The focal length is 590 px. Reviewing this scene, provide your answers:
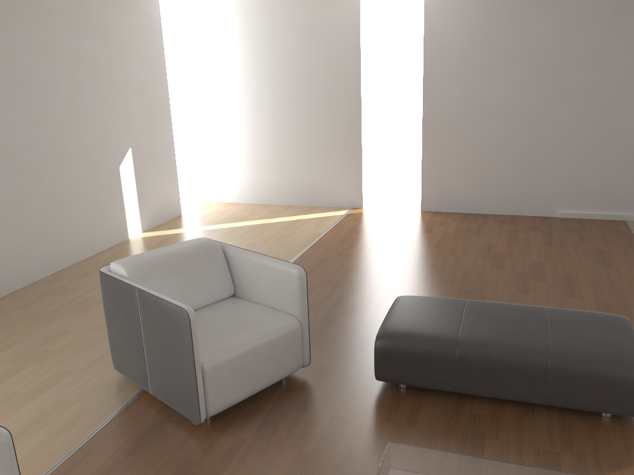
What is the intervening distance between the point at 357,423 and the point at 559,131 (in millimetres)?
4540

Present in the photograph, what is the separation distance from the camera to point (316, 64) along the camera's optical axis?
6806 mm

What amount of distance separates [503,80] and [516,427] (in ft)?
14.4

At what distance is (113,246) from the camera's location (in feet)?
19.5

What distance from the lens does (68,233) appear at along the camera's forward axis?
5.36 meters

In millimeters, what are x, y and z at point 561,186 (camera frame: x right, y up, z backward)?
(2627, 553, -6316)

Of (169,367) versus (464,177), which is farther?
(464,177)

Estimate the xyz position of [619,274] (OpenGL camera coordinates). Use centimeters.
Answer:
(241, -30, -468)

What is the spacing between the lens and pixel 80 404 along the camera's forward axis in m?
3.11

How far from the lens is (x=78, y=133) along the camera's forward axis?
213 inches

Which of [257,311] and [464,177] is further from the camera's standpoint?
[464,177]

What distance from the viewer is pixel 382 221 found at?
6492 millimetres

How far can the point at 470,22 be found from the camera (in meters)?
6.16

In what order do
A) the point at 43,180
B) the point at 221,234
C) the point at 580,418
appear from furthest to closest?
the point at 221,234 > the point at 43,180 > the point at 580,418

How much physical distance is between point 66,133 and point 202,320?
2971 mm

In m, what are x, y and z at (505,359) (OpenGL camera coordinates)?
(0.92, -0.59, -2.84)

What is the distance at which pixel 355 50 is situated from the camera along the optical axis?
6.62 metres

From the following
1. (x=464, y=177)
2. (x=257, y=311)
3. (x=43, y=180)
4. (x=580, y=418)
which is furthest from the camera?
(x=464, y=177)

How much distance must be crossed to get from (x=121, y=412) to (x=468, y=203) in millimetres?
4749

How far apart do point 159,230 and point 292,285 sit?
371cm

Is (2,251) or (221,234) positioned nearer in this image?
(2,251)

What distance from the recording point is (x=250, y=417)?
2.95 metres

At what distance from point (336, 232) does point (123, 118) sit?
2493 millimetres
